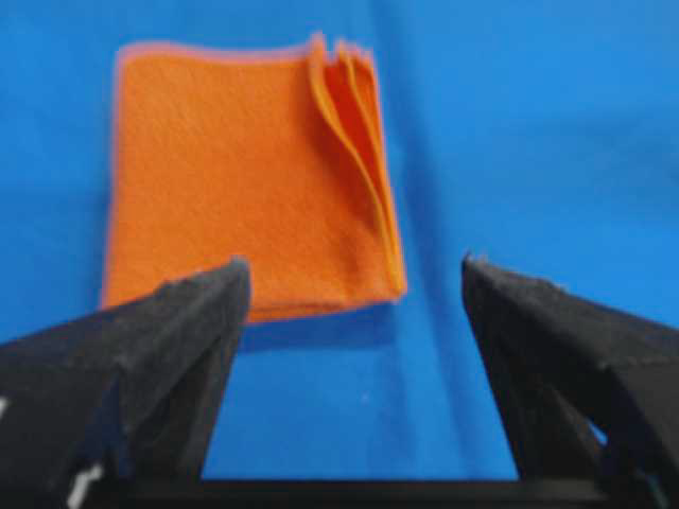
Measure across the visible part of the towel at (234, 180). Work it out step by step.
Physical size ~ 14.5 cm
Edge pixels: (113, 187), (387, 173)
Size in the image = sqrt((387 - 113)**2 + (187 - 173)**2) = 274 px
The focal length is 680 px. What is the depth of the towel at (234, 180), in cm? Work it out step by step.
Depth = focal length * physical size / size in the image = 680 * 14.5 / 274 = 36.0 cm
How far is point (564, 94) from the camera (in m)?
0.39
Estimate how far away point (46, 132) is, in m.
0.38
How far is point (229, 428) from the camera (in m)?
0.32
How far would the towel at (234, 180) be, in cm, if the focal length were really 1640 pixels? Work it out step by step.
Depth = focal length * physical size / size in the image = 1640 * 14.5 / 274 = 86.8 cm
